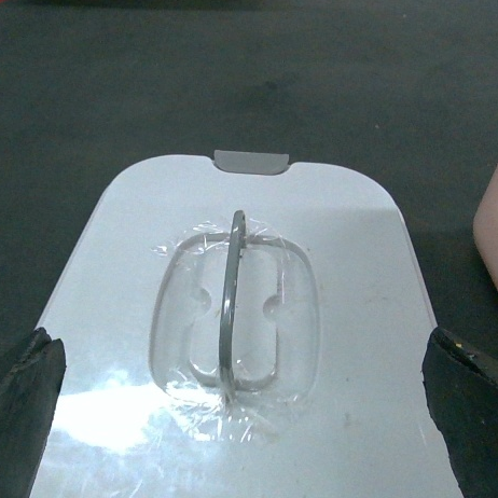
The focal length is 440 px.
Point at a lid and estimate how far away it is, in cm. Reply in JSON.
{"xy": [355, 305], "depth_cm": 24.5}
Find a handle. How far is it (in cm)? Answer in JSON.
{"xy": [229, 298], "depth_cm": 22.1}
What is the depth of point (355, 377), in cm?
21.4
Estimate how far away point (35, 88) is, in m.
0.572
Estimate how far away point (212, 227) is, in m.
0.294
